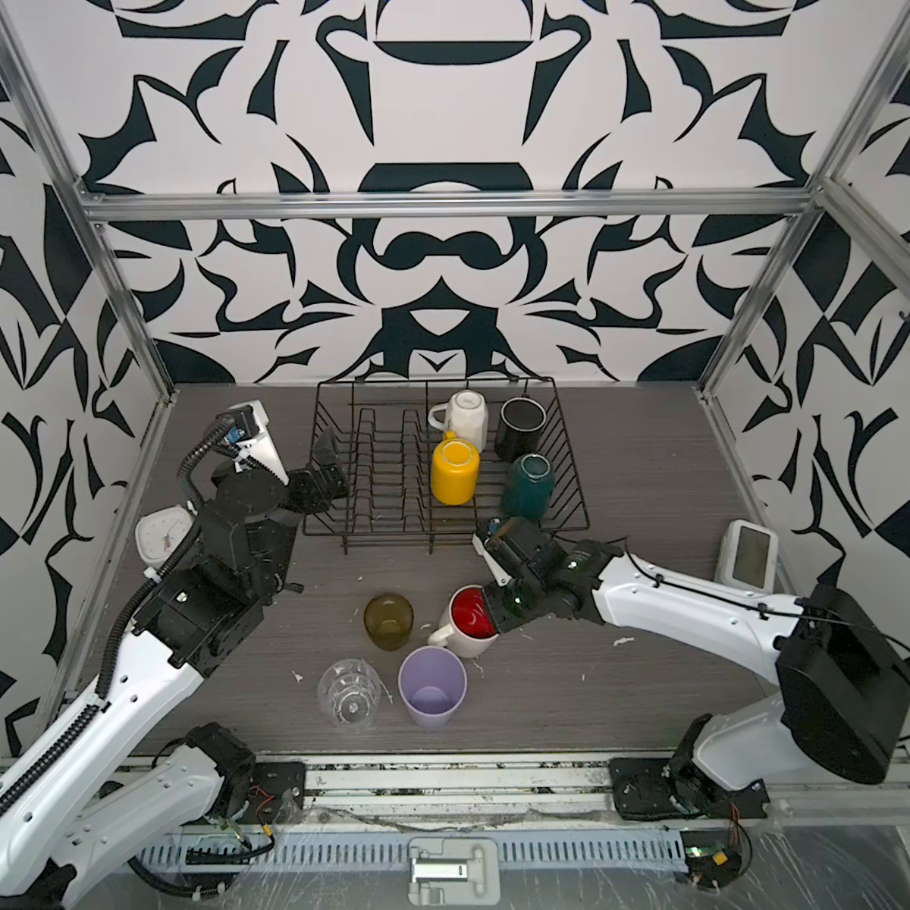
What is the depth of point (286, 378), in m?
1.265
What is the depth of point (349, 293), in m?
1.112
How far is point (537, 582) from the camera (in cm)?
66.1
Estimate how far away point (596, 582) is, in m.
0.592
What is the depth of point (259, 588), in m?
0.541
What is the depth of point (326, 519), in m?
0.970
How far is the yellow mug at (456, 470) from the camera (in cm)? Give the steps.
Physical size ≈ 13.0 cm
Edges: (456, 435), (456, 506)
Apparent size = 506 - 435 = 71 px
Focal length ≈ 570 px
Distance from the camera = focal length * physical size / apparent size = 570 * 13.0 / 71 = 104.4 cm
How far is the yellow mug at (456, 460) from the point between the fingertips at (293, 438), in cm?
34.3
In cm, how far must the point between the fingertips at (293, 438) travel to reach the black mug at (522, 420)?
47.0
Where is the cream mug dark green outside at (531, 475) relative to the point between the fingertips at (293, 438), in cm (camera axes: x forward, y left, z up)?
22.7, -33.4, -5.7
